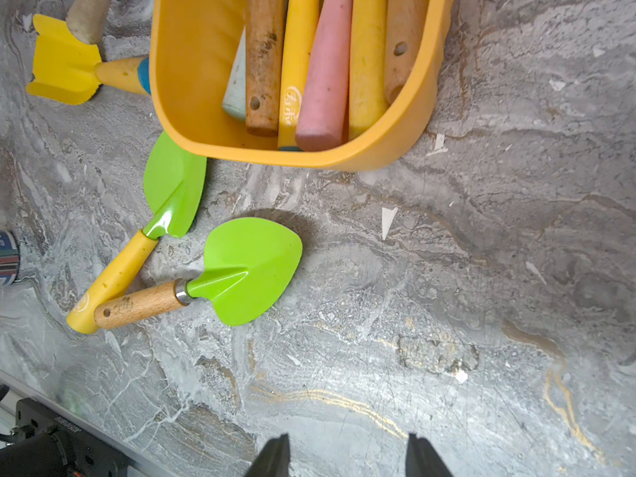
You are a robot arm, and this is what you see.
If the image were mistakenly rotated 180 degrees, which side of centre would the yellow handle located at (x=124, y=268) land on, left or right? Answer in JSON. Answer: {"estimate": "right"}
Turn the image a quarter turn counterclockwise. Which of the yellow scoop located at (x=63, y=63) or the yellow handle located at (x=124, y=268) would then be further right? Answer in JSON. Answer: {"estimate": "the yellow handle"}
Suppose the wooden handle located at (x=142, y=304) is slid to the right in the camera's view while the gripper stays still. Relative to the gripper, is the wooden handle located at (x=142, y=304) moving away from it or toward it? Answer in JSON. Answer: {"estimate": "toward it"}
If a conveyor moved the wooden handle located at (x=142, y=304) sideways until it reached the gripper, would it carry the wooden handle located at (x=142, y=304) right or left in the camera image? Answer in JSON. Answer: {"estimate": "right"}
